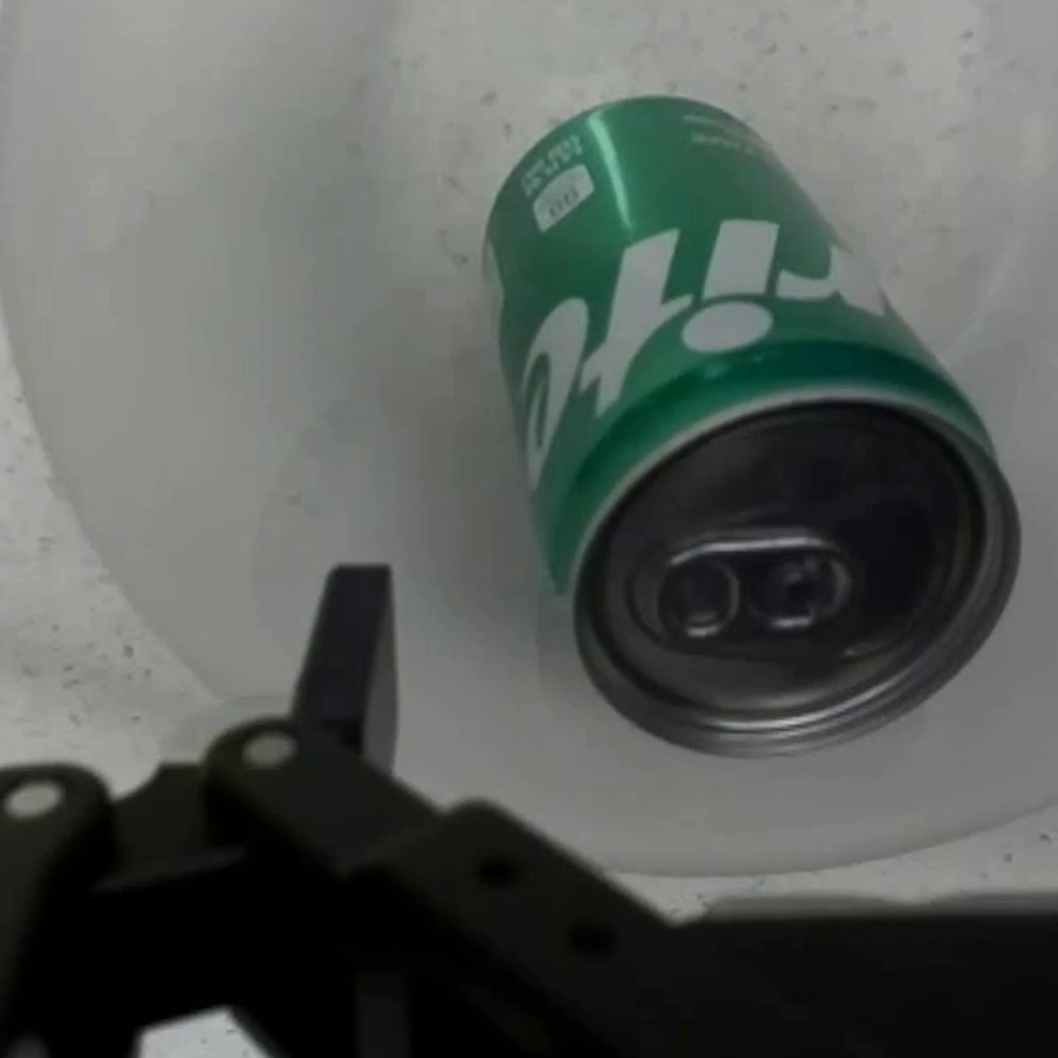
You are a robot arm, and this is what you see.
How wide is the can from the gripper's point of view?
A: 3.7 inches B: 1.0 inches C: 1.9 inches
C
